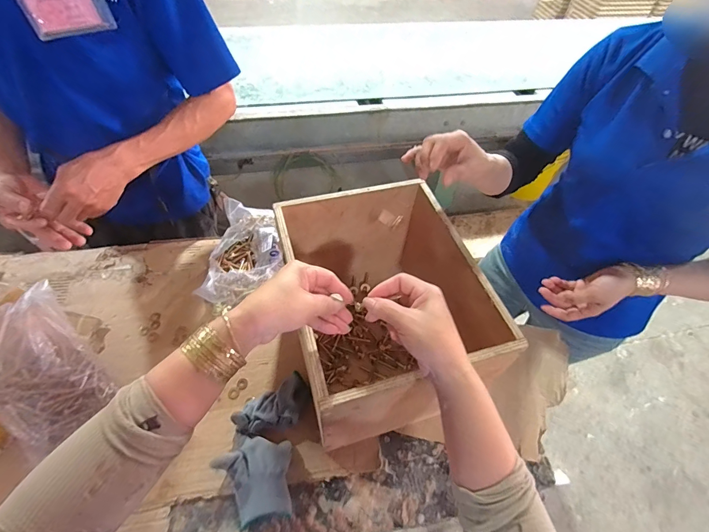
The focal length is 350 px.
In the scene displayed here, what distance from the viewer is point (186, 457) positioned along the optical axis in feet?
1.84

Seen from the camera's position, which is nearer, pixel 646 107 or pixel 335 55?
pixel 646 107

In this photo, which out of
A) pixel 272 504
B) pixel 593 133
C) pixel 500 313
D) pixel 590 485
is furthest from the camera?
pixel 590 485

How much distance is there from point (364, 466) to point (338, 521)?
0.258ft

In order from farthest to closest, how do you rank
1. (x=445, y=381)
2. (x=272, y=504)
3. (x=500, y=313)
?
(x=272, y=504) → (x=500, y=313) → (x=445, y=381)

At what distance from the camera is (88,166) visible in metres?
0.56

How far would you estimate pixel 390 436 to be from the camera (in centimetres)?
59.2

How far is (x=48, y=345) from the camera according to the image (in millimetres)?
545

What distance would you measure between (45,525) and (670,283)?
80.2 centimetres

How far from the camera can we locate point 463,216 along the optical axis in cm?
199.7

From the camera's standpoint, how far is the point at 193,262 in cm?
78.8

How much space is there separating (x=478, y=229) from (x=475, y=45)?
121.2 centimetres

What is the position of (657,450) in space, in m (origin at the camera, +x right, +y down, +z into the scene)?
(1.199, 0.728, 1.396)

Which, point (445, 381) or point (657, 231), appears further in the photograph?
point (657, 231)

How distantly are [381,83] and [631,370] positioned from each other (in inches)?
67.50

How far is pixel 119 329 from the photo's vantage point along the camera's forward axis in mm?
689

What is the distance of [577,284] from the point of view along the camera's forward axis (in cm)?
61.9

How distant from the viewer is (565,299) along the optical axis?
0.59 m

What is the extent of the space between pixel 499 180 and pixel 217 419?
0.65 meters

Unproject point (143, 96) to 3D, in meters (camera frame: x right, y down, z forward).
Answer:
(-0.381, -0.308, 0.626)

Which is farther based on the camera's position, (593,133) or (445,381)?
(593,133)

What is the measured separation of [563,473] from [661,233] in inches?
47.22

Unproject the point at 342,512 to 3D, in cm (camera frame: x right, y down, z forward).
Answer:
(-1.8, 36.2, 52.9)
